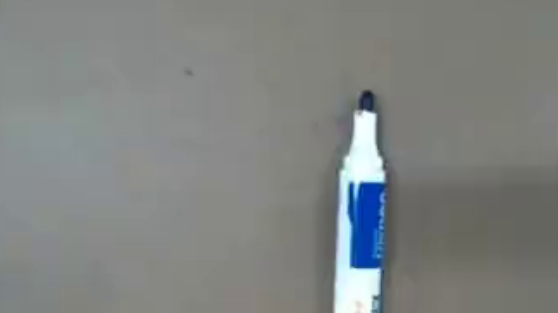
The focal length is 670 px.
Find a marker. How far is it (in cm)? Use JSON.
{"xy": [353, 310], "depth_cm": 22.0}
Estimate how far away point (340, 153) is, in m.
0.227
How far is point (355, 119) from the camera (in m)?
0.222
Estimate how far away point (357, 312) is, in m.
0.220
